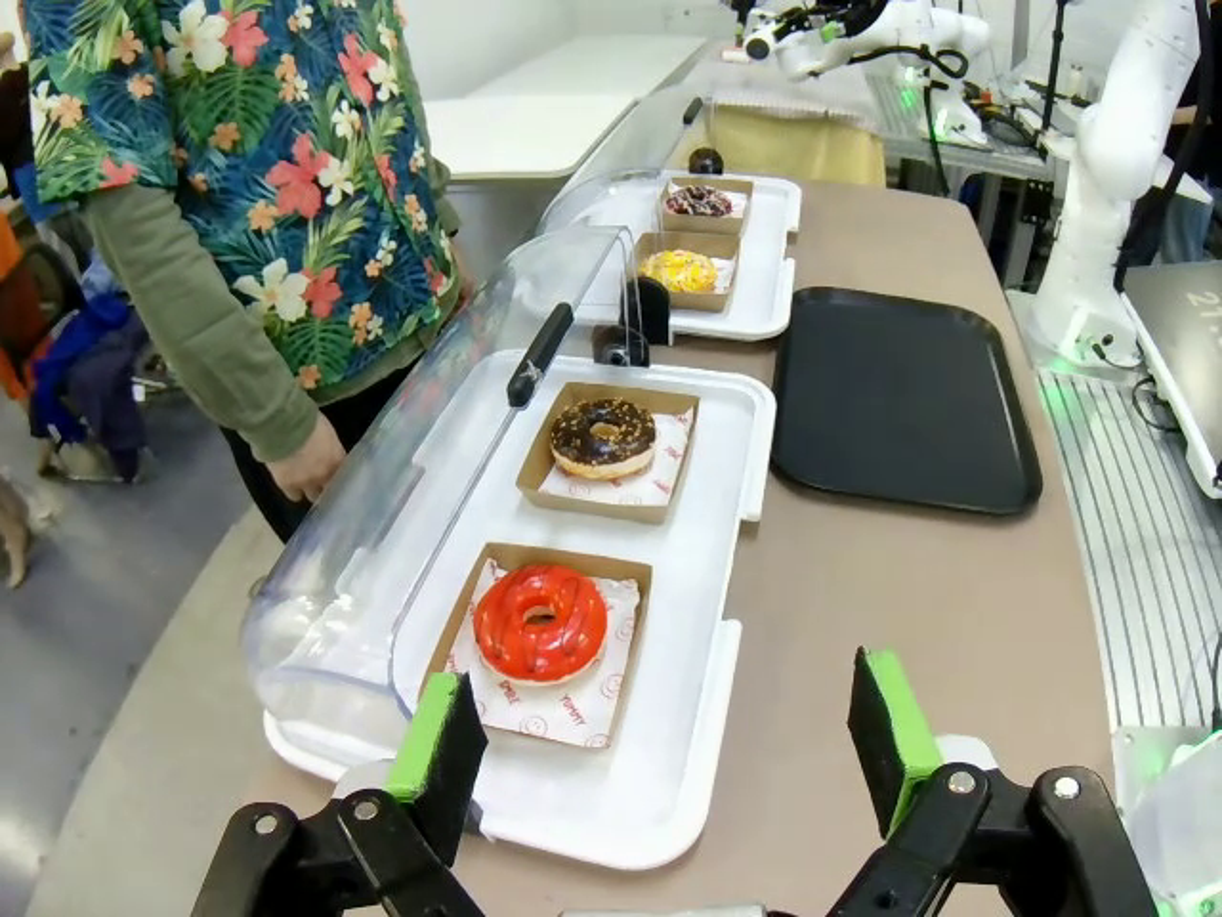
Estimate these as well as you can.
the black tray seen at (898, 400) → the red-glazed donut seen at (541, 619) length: 16.7 inches
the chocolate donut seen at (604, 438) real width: 3.7 inches
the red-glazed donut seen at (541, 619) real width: 3.6 inches
